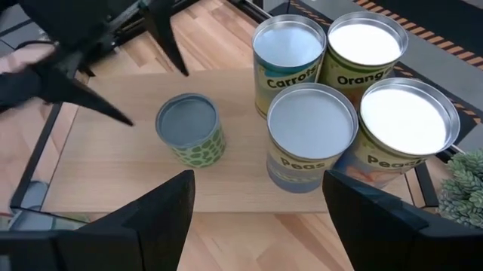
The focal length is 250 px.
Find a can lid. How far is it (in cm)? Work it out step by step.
Location: (186, 119)
Edges: (165, 142), (208, 98)
Span in the image = √((208 - 165)² + (142 - 98)²) = 62 px
True span ≈ 6.2 cm
Distance = focal length × true span / span in the image = 250 × 6.2 / 62 = 25.0 cm
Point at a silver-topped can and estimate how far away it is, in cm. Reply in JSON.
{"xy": [408, 114], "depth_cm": 18.9}
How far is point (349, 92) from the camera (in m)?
0.242
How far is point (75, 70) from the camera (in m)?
0.229
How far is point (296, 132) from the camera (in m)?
0.189
